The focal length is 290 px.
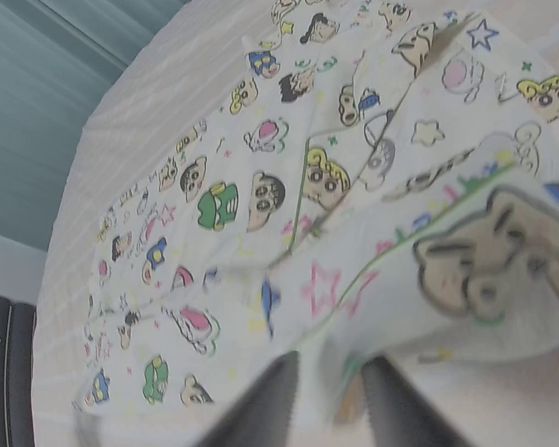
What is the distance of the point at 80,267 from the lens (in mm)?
523

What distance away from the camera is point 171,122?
1.511ft

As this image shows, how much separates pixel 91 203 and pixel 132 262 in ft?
1.193

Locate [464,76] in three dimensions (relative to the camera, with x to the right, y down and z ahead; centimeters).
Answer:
(13.2, -10.7, 16.5)

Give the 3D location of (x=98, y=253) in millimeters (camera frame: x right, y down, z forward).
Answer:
(-315, 54, 460)

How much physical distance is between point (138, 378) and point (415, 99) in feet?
1.163

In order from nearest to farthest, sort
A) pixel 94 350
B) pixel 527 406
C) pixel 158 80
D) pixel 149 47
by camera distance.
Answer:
pixel 527 406, pixel 94 350, pixel 158 80, pixel 149 47

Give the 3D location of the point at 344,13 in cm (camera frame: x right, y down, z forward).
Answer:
(6.5, -22.8, 25.8)

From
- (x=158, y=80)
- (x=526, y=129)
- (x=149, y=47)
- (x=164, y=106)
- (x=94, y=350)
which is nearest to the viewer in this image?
(x=526, y=129)

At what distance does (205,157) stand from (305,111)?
0.140 m

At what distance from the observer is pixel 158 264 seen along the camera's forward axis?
0.317m

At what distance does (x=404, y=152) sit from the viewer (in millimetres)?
174

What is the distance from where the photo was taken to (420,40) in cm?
16.7

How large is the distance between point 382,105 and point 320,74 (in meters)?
0.077

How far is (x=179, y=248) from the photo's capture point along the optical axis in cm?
29.9

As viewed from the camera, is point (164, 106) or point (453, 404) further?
point (164, 106)

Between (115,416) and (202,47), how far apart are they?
0.637 m

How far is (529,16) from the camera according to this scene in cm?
13.9

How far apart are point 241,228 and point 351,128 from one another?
4.91 inches

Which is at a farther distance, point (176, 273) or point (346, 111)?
point (176, 273)

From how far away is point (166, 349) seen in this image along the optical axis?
24.6 cm

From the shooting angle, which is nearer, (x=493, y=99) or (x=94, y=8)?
(x=493, y=99)

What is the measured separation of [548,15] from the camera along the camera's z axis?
12.8 centimetres
